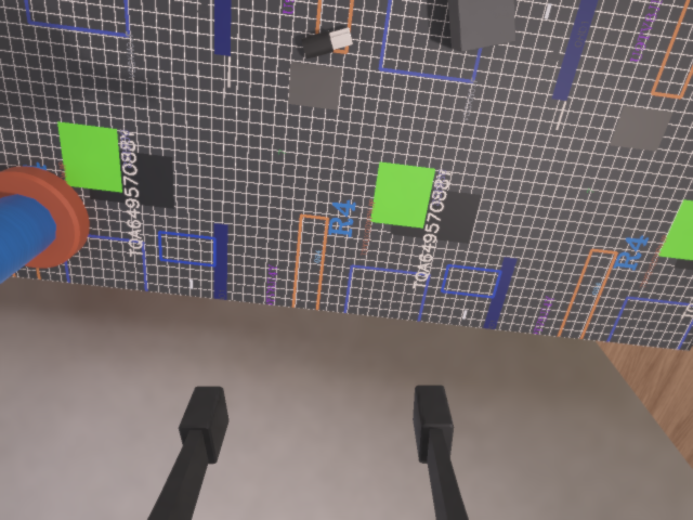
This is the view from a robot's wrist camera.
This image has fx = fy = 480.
the plug @ <325, 42> vs point <352, 222> nearer: The plug @ <325, 42>.
the block @ <481, 23> vs point <637, 372> nearer: The block @ <481, 23>.
point <340, 21> vs point <662, 219> nearer: Point <340, 21>.
depth to point <136, 510>: 38 centimeters.
point <597, 63> camera range: 37 centimeters.
